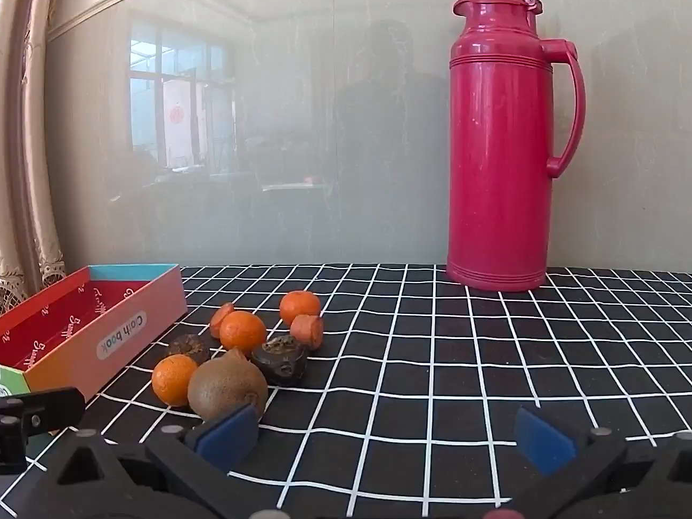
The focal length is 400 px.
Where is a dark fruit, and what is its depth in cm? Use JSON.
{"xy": [280, 358], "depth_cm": 29.0}
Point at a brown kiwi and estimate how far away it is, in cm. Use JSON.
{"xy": [230, 380], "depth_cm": 23.0}
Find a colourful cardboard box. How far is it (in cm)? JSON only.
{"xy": [55, 356], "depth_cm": 22.0}
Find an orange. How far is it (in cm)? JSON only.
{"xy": [171, 375], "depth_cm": 25.2}
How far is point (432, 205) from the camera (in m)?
0.557
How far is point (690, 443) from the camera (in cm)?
6.9
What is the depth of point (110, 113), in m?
0.527
